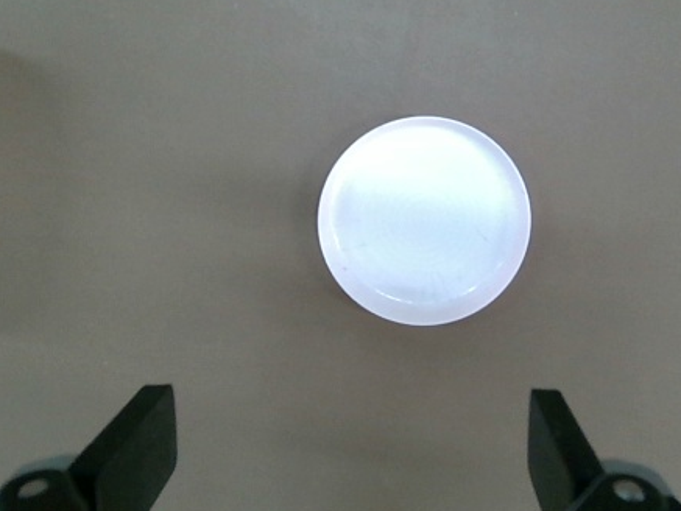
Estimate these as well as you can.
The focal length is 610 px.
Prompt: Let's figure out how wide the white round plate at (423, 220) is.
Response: 18.7 cm

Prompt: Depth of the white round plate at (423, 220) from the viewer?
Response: 53.8 cm

